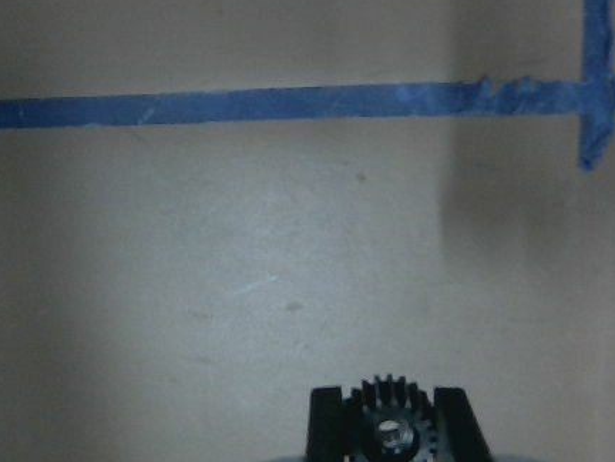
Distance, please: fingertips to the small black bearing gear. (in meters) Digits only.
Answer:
0.007
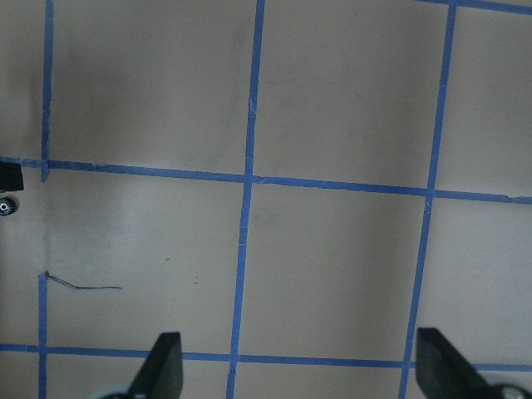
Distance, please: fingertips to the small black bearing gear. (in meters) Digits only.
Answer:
0.445
